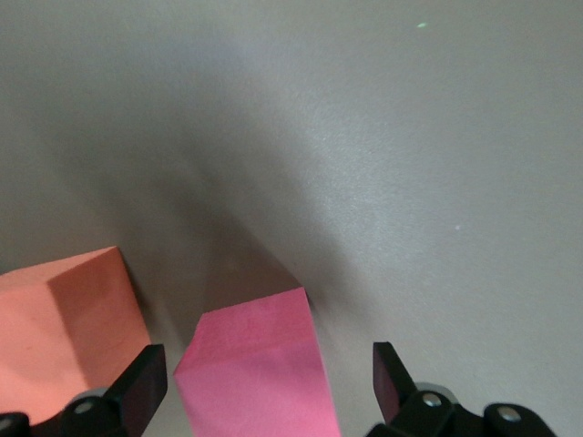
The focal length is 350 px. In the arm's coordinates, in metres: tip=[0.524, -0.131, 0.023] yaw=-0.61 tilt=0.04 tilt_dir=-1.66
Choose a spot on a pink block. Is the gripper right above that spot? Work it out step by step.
Pink block: at (250, 373)
Where the gripper would land: (270, 348)
Offset right in the image ≈ -0.006 m
Offset up in the image ≈ 0.004 m
Image right, in the arm's axes = (cos(yaw), sin(yaw)) = (cos(-0.61), sin(-0.61)) = (0.820, -0.573)
Image up, in the arm's axes = (-sin(yaw), cos(yaw)) = (0.573, 0.820)
Move = offset right * image right + offset up * image up = -0.006 * (0.820, -0.573) + 0.004 * (0.573, 0.820) = (-0.003, 0.007) m
Target = tip + move = (0.524, -0.131) + (-0.003, 0.007) = (0.521, -0.124) m
Length of the move = sqrt((-0.003)^2 + 0.007^2) = 0.008 m
Lined up (within 0.02 m)? 0.008 < 0.02, so yes
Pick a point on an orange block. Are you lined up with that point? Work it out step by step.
Orange block: at (74, 330)
Where the gripper would land: (270, 348)
Offset right in the image ≈ -0.078 m
Offset up in the image ≈ 0.020 m
Image right, in the arm's axes = (cos(yaw), sin(yaw)) = (cos(-0.61), sin(-0.61)) = (0.820, -0.573)
Image up, in the arm's axes = (-sin(yaw), cos(yaw)) = (0.573, 0.820)
Move = offset right * image right + offset up * image up = -0.078 * (0.820, -0.573) + 0.020 * (0.573, 0.820) = (-0.053, 0.061) m
Target = tip + move = (0.524, -0.131) + (-0.053, 0.061) = (0.471, -0.070) m
Length of the move = sqrt((-0.053)^2 + 0.061^2) = 0.081 m
Lined up (within 0.02 m)? 0.081 >= 0.02, so no
